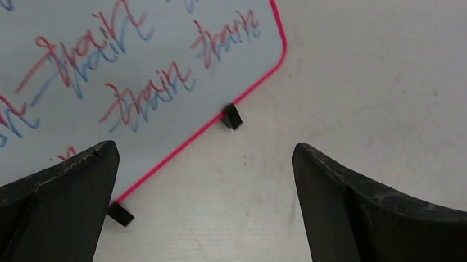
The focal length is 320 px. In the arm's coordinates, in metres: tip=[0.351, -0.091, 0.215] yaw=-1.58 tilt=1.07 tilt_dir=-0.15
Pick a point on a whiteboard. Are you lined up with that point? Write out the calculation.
Whiteboard: pixel (118, 29)
Spot straight below the gripper: (167, 159)
Gap right in the picture ≈ -0.047 m
Gap up in the picture ≈ 0.095 m
Picture right, in the arm's axes = (cos(yaw), sin(yaw)) = (cos(-1.58), sin(-1.58)) = (-0.009, -1.000)
Picture up, in the arm's axes = (-sin(yaw), cos(yaw)) = (1.000, -0.009)
Move = gap right × picture right + gap up × picture up = -0.047 × (-0.009, -1.000) + 0.095 × (1.000, -0.009) = (0.095, 0.046) m
Target = tip + move = (0.351, -0.091) + (0.095, 0.046) = (0.446, -0.045) m
Distance to move = √(0.095² + 0.046²) = 0.106 m
Lined up (within 0.02 m)? 0.106 ≥ 0.02, so no
